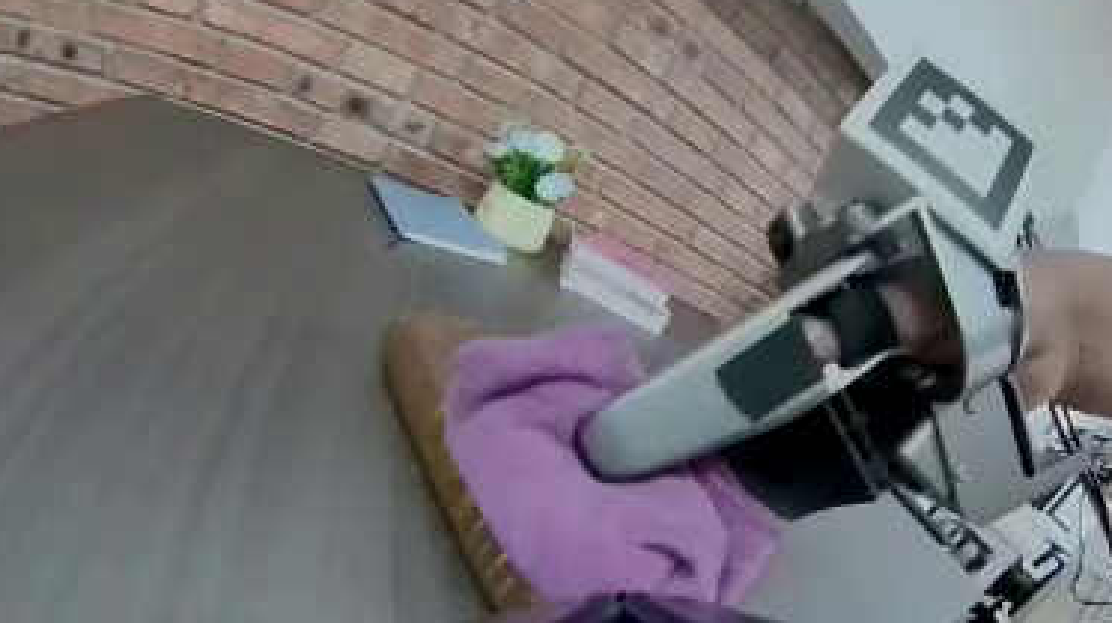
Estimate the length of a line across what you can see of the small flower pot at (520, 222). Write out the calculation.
True size: about 11.8 cm
Edge pixels: (479, 202), (548, 237)
Size in pixels = sqrt((548 - 479)^2 + (237 - 202)^2) = 77 px
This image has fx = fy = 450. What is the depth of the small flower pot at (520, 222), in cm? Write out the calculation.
Depth = focal length * true size / size in pixels = 450 * 11.8 / 77 = 69.0 cm
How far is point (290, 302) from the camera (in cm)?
26.7
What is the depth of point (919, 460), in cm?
13.3
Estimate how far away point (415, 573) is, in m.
0.17
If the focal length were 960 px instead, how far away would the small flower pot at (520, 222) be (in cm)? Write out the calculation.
Depth = focal length * true size / size in pixels = 960 * 11.8 / 77 = 147.1 cm
